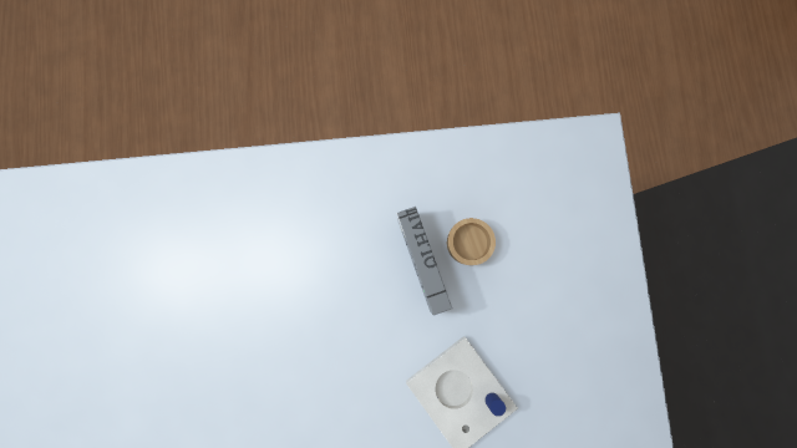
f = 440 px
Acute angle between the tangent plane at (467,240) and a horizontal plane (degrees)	0 deg
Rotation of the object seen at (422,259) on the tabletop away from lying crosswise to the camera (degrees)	71 deg
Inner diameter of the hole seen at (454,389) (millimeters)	30 millimeters
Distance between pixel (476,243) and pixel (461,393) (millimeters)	123 millimeters
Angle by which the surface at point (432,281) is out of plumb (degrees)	90 deg
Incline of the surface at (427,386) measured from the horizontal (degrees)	0 deg
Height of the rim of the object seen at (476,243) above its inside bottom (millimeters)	13 millimeters
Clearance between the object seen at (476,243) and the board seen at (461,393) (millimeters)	58 millimeters
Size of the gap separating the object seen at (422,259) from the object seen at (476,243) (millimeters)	16 millimeters
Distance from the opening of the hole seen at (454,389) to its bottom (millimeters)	8 millimeters
